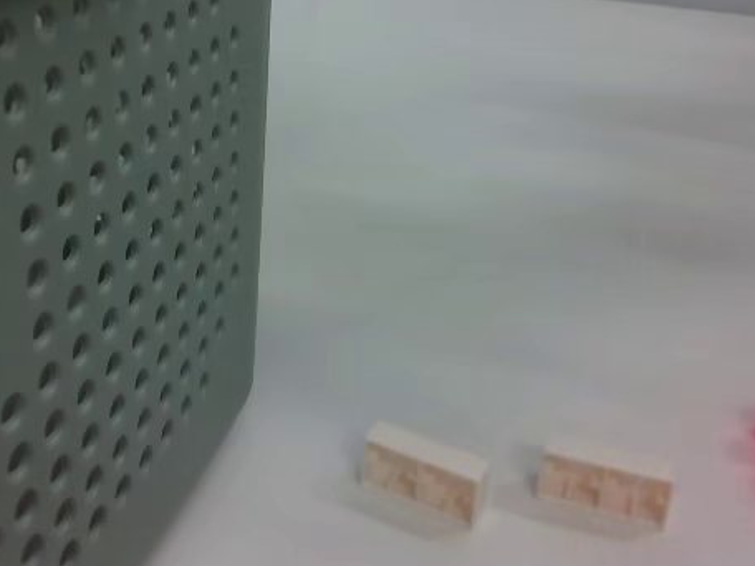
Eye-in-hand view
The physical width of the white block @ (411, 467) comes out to 1.7 centimeters.
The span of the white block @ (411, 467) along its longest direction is 3.1 centimeters.
